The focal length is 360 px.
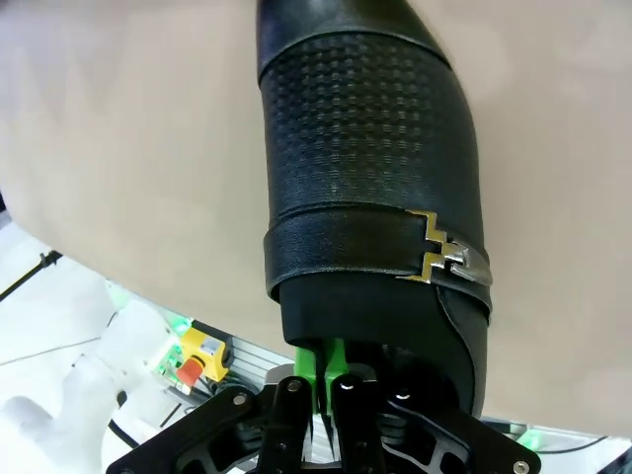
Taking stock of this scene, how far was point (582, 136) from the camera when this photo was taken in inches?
5.39

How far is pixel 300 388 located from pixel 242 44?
0.18 meters

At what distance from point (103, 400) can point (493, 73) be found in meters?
0.67

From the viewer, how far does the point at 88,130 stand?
0.27 m

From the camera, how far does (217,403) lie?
10.5 cm

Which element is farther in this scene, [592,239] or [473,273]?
[592,239]

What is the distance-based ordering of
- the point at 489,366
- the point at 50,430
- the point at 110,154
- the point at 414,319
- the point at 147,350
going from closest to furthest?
the point at 414,319
the point at 489,366
the point at 110,154
the point at 50,430
the point at 147,350

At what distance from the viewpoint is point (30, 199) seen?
1.264 feet

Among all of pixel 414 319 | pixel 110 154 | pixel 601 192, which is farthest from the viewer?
pixel 110 154

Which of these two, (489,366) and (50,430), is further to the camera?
(50,430)

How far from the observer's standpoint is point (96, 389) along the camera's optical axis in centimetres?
49.0

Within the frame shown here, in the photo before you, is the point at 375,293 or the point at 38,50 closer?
the point at 375,293

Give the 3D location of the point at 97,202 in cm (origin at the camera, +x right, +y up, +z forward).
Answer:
(-21.9, 4.1, 31.2)

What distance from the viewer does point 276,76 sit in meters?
0.14

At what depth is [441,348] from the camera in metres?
0.12

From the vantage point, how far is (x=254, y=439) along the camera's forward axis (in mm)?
105

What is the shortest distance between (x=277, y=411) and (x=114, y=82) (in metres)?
0.26

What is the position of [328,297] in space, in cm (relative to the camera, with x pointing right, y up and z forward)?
(0.4, -1.9, 12.5)

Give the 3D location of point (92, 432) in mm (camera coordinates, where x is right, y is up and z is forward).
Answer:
(-366, -308, 448)

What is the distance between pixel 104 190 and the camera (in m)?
0.30

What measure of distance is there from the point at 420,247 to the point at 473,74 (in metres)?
0.09

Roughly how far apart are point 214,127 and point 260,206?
0.06m

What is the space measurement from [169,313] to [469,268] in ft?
1.97
